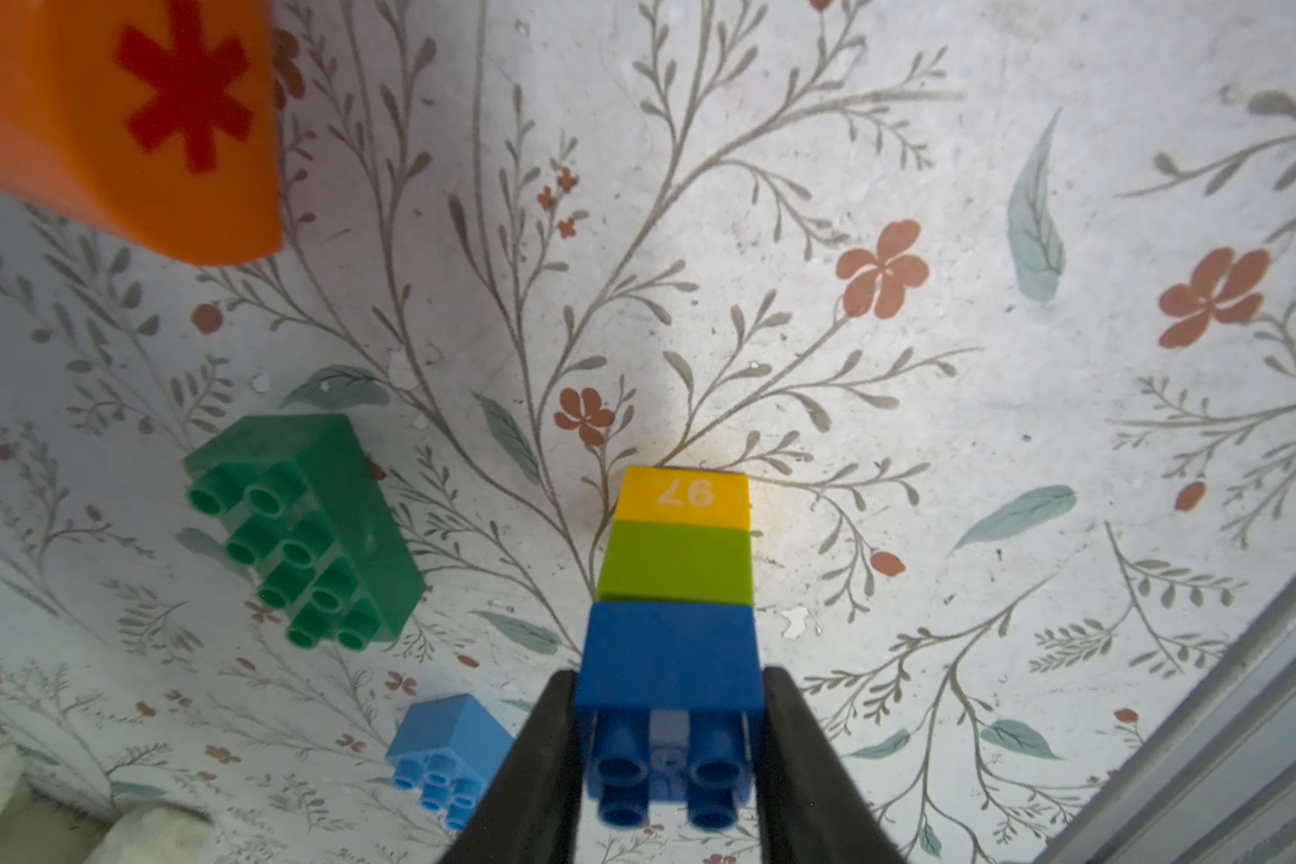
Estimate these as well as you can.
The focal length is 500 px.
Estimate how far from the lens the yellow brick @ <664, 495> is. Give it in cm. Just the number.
11.8
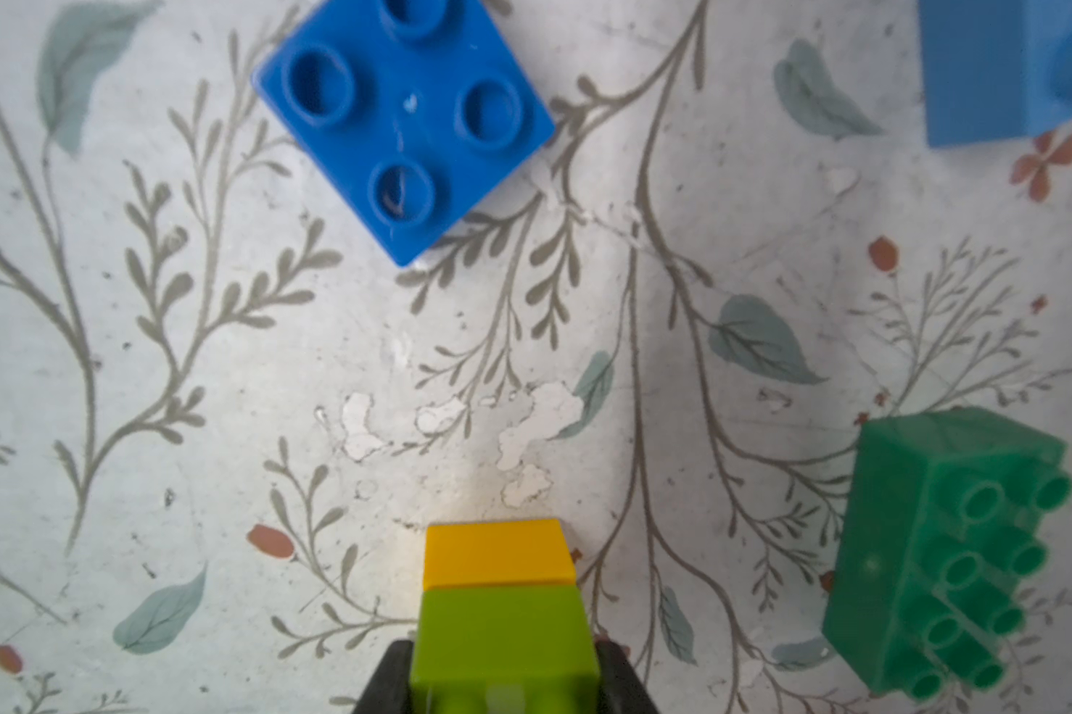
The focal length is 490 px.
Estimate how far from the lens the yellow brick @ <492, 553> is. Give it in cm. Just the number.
10.7
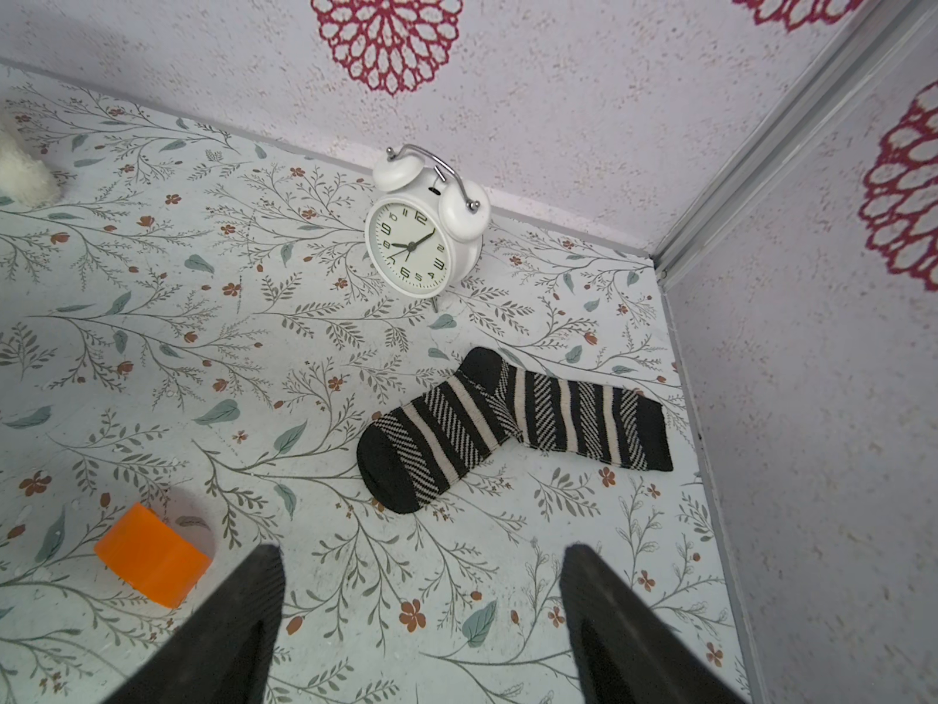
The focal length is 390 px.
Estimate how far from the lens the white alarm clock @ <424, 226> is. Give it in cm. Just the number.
36.7
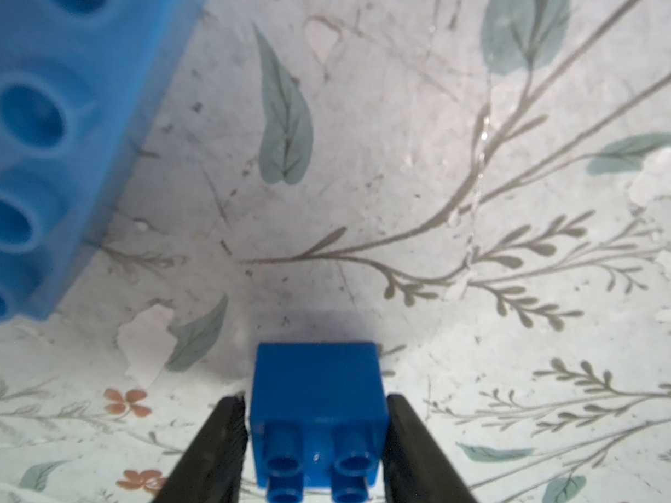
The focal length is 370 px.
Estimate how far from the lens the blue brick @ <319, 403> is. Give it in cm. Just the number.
8.2
